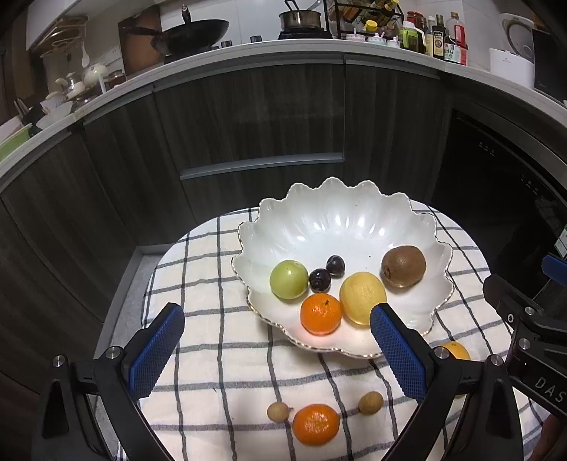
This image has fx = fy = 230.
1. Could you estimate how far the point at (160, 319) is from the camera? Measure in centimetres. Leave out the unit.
8.2
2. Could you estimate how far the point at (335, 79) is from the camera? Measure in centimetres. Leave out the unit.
56.3
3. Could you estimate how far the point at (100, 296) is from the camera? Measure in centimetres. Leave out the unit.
67.5
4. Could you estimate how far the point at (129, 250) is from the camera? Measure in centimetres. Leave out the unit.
92.3
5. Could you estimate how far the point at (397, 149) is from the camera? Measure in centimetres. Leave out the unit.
71.5
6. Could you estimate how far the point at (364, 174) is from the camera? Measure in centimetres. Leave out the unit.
78.8
